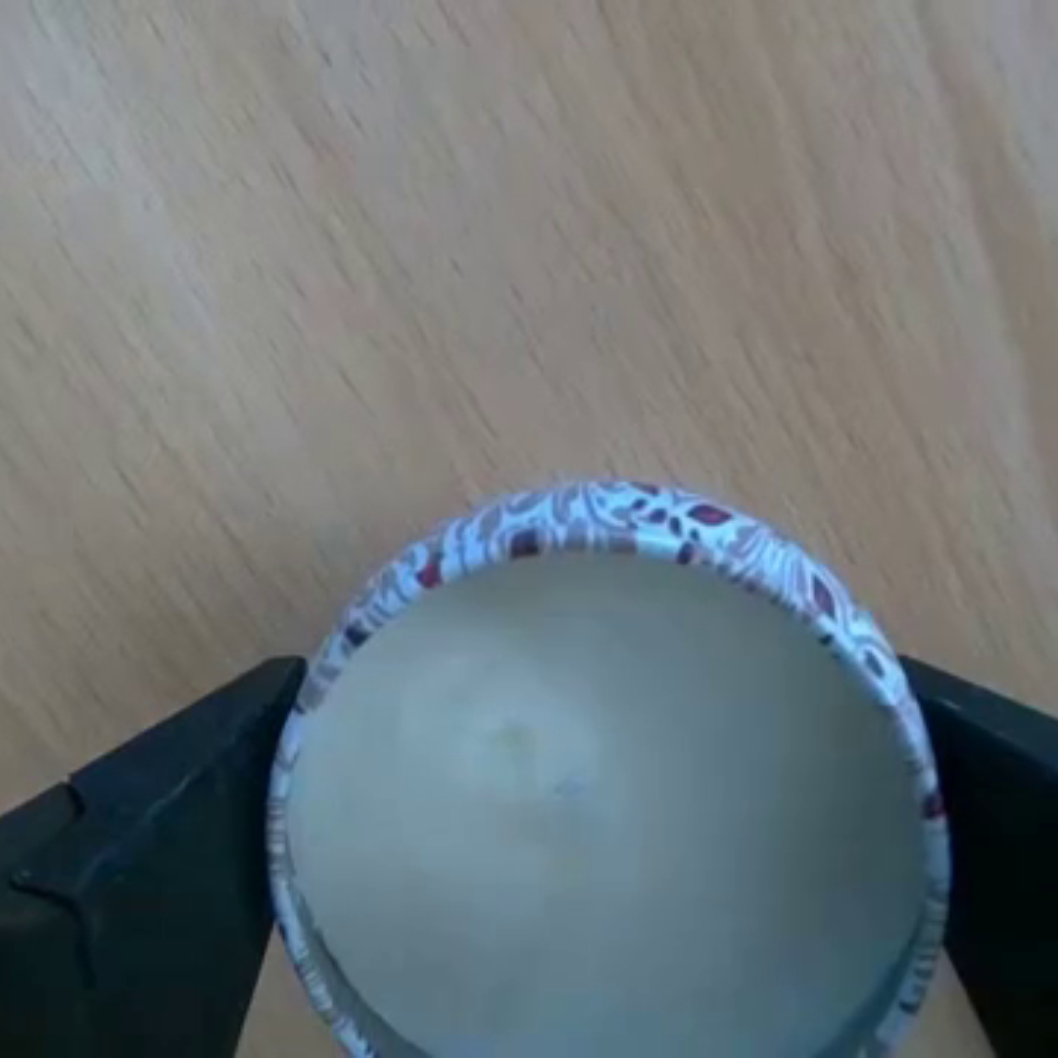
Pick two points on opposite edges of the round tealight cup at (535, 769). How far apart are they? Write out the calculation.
True span ≈ 5.5 cm
Opposite edges: (274, 769), (933, 769)
Apparent span = 933 - 274 = 659 px
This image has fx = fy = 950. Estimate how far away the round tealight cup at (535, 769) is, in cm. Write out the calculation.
Depth = focal length * true span / apparent span = 950 * 5.5 / 659 = 7.9 cm
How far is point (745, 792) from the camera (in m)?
0.085
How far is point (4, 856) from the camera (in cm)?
6.2
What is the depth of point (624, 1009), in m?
0.088
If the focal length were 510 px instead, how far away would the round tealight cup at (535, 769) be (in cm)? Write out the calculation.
Depth = focal length * true span / apparent span = 510 * 5.5 / 659 = 4.3 cm
